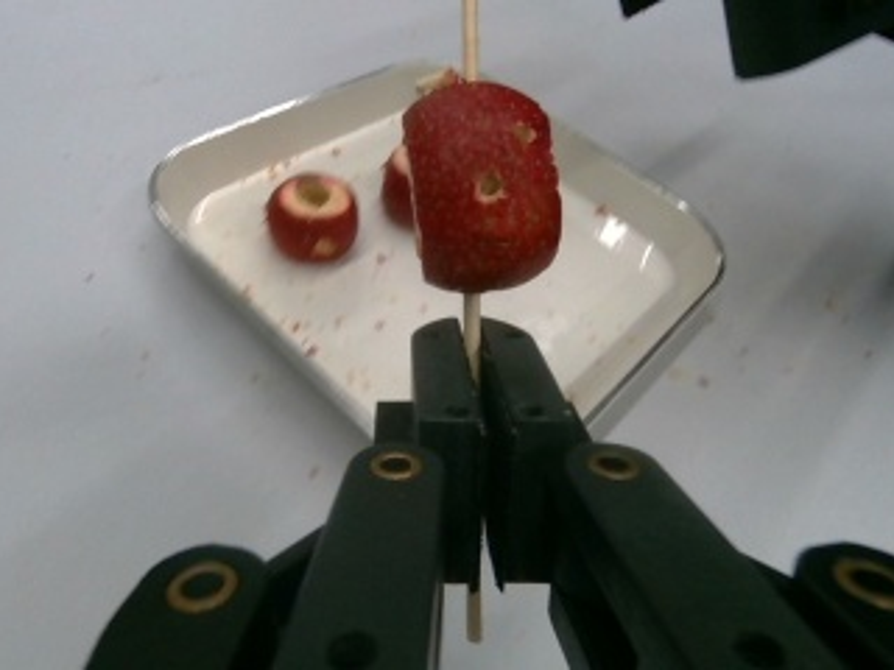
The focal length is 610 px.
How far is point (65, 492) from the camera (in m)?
0.142
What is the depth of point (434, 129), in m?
0.074
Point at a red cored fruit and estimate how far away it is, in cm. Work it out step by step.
Location: (314, 202)
Edges: (266, 217), (356, 217)
Size in the image = 356 - 266 = 90 px
Actual size ≈ 2.7 cm
Distance = focal length * actual size / size in the image = 610 * 2.7 / 90 = 18.3 cm
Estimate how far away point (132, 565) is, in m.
0.135
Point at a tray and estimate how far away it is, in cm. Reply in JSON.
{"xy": [610, 308], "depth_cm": 20.3}
